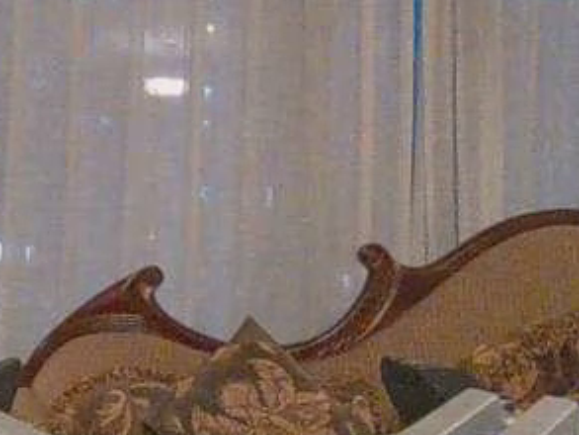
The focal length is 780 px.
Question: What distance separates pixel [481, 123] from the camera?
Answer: Approximately 275 centimeters.

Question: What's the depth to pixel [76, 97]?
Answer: Its depth is about 247 centimeters.

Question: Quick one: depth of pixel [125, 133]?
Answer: That's 250 centimeters.

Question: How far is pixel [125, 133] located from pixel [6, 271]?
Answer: ~59 centimeters

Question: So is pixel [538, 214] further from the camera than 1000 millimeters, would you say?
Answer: yes

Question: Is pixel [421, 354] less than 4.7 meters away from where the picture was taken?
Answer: yes

